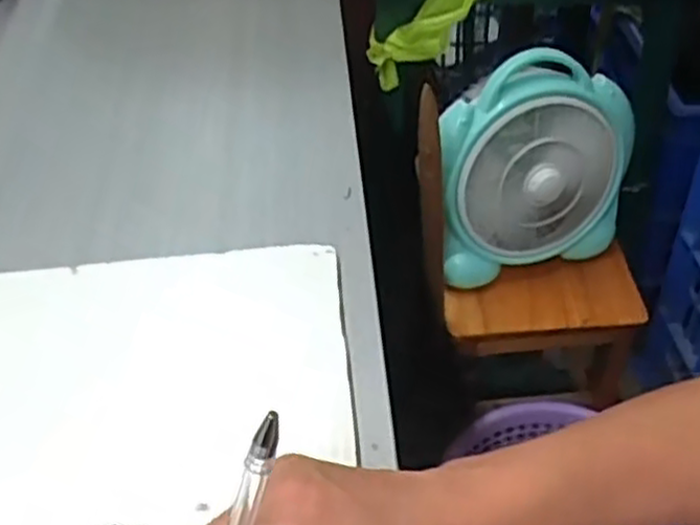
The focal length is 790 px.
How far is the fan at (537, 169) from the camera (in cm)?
84.6
